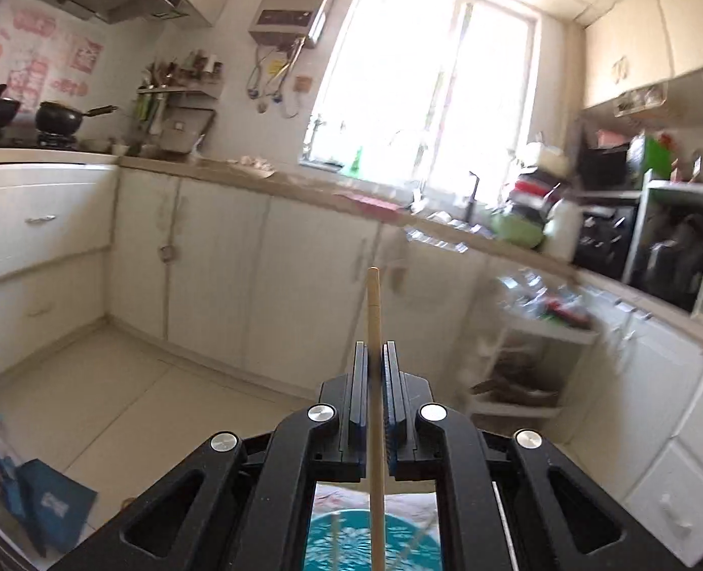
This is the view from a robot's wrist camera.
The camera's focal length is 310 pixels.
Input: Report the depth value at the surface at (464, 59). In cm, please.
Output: In this image, the depth of the surface at (464, 59) is roughly 127.4 centimetres.
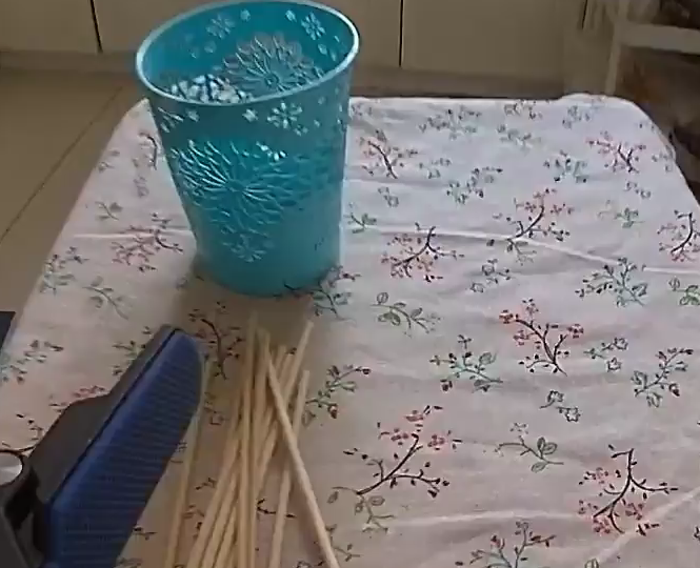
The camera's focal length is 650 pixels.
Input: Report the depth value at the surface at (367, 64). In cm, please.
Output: In this image, the depth of the surface at (367, 64) is roughly 131.4 centimetres.
